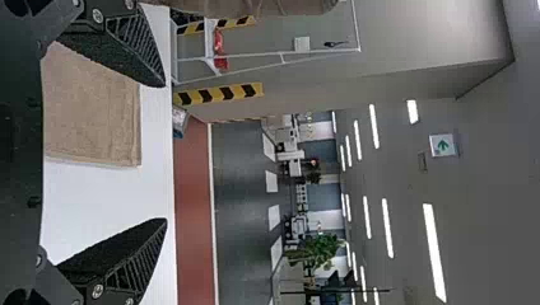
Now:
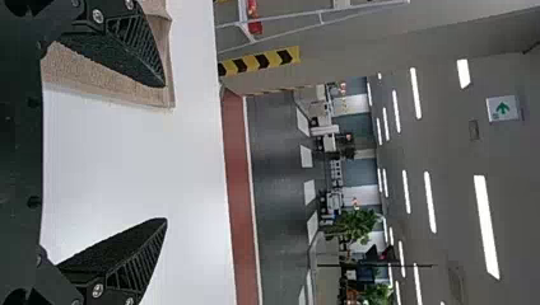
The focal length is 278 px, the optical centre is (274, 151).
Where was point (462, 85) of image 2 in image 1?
[412, 121]
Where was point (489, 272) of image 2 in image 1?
[438, 296]
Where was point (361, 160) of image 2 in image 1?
[325, 185]
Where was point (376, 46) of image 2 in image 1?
[332, 86]
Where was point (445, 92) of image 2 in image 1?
[398, 126]
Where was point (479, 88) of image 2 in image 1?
[425, 125]
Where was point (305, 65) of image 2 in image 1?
[268, 99]
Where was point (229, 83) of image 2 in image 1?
[194, 111]
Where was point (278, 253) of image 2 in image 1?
[239, 280]
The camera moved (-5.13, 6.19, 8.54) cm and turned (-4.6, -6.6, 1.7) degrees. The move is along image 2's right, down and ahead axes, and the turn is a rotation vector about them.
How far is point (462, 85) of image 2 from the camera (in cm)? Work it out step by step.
Match in image 1: (412, 121)
Lens distortion: small
Corrected for the turn = (412, 121) rotated by (4.6, 6.6, -1.7) degrees = (455, 90)
Disparity in x = 455 - 462 = -7 px, too small to triangulate
Depth by eye ~ 364.4 cm
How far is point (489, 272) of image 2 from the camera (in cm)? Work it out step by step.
Match in image 1: (438, 296)
Lens distortion: small
Corrected for the turn = (438, 296) rotated by (4.6, 6.6, -1.7) degrees = (481, 273)
Disparity in x = 481 - 489 = -8 px, too small to triangulate
Depth by eye ~ 343.1 cm
